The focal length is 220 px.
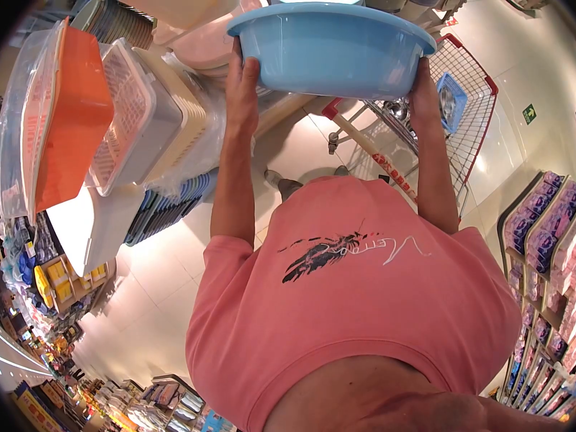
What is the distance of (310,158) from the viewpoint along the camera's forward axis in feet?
4.678

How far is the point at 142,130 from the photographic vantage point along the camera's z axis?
374 mm

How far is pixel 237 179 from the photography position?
1.124 feet

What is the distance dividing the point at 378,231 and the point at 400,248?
0.154 ft

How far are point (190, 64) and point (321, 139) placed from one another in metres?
1.021

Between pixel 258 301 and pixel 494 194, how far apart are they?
2036mm

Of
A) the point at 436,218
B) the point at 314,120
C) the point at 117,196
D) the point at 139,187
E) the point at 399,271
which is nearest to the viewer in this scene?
the point at 399,271

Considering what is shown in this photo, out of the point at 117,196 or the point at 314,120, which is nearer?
the point at 117,196

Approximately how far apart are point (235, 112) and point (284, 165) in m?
1.198

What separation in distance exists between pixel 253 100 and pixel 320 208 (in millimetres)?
209

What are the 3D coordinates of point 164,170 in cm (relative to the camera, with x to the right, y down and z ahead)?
(-43.0, -16.0, 67.3)

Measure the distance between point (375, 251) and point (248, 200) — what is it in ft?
0.750

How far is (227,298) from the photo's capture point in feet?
0.853

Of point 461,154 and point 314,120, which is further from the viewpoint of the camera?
point 314,120

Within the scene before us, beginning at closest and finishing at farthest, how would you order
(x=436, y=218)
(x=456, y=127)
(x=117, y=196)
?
(x=436, y=218) < (x=117, y=196) < (x=456, y=127)

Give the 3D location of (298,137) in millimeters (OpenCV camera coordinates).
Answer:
(70, -527, 1410)

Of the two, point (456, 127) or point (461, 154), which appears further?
point (456, 127)

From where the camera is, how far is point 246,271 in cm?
30.5

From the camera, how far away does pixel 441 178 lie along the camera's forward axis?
31.1 centimetres

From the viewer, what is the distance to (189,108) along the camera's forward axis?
1.663 feet

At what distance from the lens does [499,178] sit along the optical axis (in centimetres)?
118.8

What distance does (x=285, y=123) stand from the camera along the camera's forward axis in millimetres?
1372

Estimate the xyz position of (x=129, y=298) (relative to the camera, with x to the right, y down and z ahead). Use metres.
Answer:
(-1.978, 1.003, 2.060)
